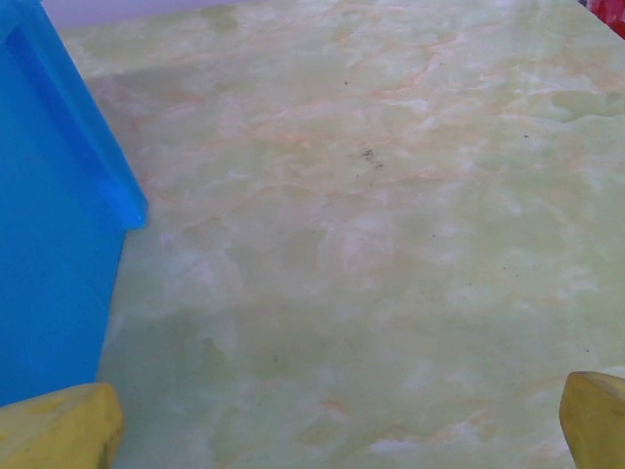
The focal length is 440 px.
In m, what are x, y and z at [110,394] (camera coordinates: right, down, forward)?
(-0.042, 0.033, 0.094)

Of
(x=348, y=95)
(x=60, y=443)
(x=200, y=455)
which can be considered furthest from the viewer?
(x=348, y=95)

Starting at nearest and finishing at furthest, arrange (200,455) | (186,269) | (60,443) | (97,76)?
(60,443)
(200,455)
(186,269)
(97,76)

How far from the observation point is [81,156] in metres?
0.175

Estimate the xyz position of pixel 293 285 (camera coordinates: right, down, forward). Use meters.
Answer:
(-0.008, 0.021, 0.188)

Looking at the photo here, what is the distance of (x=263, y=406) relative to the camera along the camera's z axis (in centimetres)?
15.8

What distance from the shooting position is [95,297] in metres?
0.179

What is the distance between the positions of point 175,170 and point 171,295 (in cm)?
8.1

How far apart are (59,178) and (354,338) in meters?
0.123

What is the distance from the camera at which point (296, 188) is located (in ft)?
0.736

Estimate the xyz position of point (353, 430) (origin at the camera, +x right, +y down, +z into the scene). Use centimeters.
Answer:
(1.4, 6.6, 14.9)

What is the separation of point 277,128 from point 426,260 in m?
0.122

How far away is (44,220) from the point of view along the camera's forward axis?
0.152m

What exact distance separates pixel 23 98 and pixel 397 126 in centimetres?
17.5

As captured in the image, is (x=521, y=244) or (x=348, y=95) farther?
(x=348, y=95)

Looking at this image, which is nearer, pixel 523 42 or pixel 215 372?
pixel 215 372

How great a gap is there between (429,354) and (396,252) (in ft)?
0.158

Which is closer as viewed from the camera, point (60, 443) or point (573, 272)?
point (60, 443)

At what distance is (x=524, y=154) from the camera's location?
22.2 cm

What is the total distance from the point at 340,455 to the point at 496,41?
10.93 inches

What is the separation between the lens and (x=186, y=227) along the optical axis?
0.709 feet

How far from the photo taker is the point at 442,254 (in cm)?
18.9

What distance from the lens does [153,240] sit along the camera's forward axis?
0.213 meters
